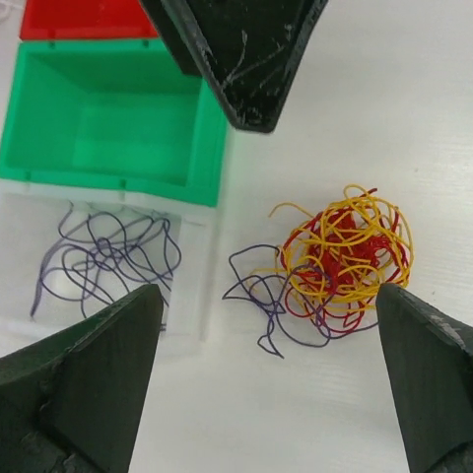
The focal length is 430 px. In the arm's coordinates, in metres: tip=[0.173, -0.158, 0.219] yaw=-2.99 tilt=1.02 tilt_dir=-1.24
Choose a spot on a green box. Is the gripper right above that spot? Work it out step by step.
Green box: pixel (117, 122)
Going straight down, the gripper lands at: (335, 287)
Error right in the image ≈ -0.213 m
Error up in the image ≈ 0.163 m
Image right, in the arm's axes = (cos(yaw), sin(yaw)) = (cos(-2.99), sin(-2.99)) = (-0.989, -0.151)
Image up, in the arm's axes = (-sin(yaw), cos(yaw)) = (0.151, -0.989)
Move = error right · image right + error up · image up = -0.213 · (-0.989, -0.151) + 0.163 · (0.151, -0.989) = (0.235, -0.129) m
Target = tip + move = (0.173, -0.158) + (0.235, -0.129) = (0.408, -0.287) m
Length of the move = √(0.235² + (-0.129)²) = 0.268 m
Lined up (within 0.02 m)? 0.268 ≥ 0.02, so no
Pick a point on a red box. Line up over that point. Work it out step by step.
Red box: pixel (56, 19)
Going straight down, the gripper lands at: (335, 287)
Error right in the image ≈ -0.220 m
Error up in the image ≈ 0.226 m
Image right, in the arm's axes = (cos(yaw), sin(yaw)) = (cos(-2.99), sin(-2.99)) = (-0.989, -0.151)
Image up, in the arm's axes = (-sin(yaw), cos(yaw)) = (0.151, -0.989)
Move = error right · image right + error up · image up = -0.220 · (-0.989, -0.151) + 0.226 · (0.151, -0.989) = (0.252, -0.190) m
Target = tip + move = (0.173, -0.158) + (0.252, -0.190) = (0.425, -0.348) m
Length of the move = √(0.252² + (-0.190)²) = 0.316 m
Lined up to begin with (within 0.02 m)? 0.316 ≥ 0.02, so no
